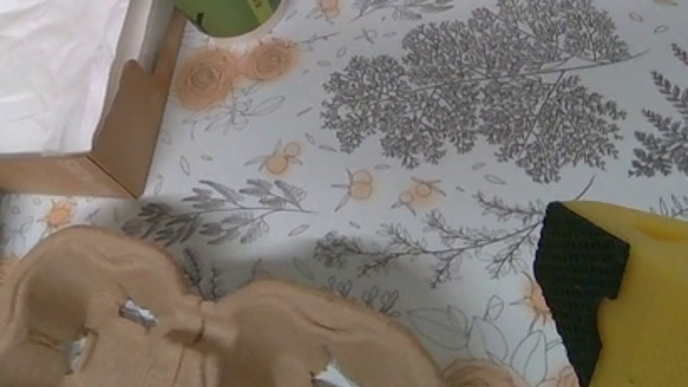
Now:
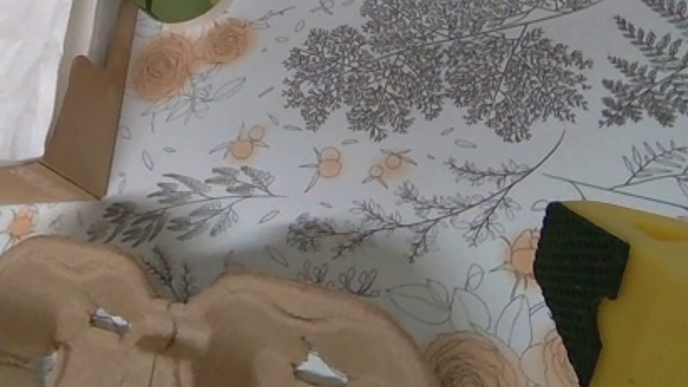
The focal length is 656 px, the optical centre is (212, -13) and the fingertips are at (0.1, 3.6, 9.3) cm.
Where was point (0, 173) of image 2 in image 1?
[47, 163]
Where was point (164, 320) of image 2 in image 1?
[194, 317]
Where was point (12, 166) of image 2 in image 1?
[60, 157]
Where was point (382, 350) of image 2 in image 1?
[400, 366]
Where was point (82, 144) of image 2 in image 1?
[125, 144]
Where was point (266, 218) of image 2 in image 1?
[296, 232]
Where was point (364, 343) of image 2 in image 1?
[384, 356]
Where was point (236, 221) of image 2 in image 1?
[267, 232]
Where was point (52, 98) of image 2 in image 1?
[102, 97]
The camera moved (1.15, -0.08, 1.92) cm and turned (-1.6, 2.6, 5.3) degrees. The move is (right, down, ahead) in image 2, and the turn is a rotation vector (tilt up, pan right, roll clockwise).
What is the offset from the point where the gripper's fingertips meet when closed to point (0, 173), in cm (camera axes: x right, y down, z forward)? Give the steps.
Match in image 1: (47, 163)
Lens distortion: small
With the camera's turn undone = (47, 163) rotated by (1.6, -2.6, -5.3) degrees = (33, 161)
Shift in x = 33 - 0 = 33 px
Pixels from centre = 33 - 212 = -179 px
Depth = (focal length * move right - pixels from centre * move ahead) / shift = (656 * 1.15 - (-179) * 1.92) / 33 = (754.4 - (-343.68)) / 33 = 1098.08 / 33 = 33.3 cm
Right of the camera = (x - centre x) * depth / focal length = (0 - 212) * 33.3 / 656 = -10.8 cm
Down from the camera = (y - centre y) * depth / focal length = (173 - (-13)) * 33.3 / 656 = 9.4 cm
Offset = (right, down, depth) - fingertips = (-10.8, 9.4, 33.3) - (0.1, 3.6, 9.3) = (-10.9, 5.8, 24.0) cm
Between the fingers? no
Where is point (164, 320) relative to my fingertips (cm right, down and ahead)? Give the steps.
Match in image 1: (194, 317)
Lens distortion: small
With the camera's turn undone = (194, 317) rotated by (1.6, -2.6, -5.3) degrees = (194, 296)
Shift in x = 194 - 164 = 30 px
Pixels from centre = 194 - 212 = -18 px
Depth = (focal length * move right - pixels from centre * move ahead) / shift = (656 * 1.15 - (-18) * 1.92) / 30 = (754.4 - (-34.56)) / 30 = 788.96 / 30 = 26.3 cm
Right of the camera ~ -1.9 cm
Down from the camera ~ 13.5 cm
Offset = (right, down, depth) - fingertips = (-1.9, 13.5, 26.3) - (0.1, 3.6, 9.3) = (-2.0, 9.9, 17.0) cm
Between the fingers? no
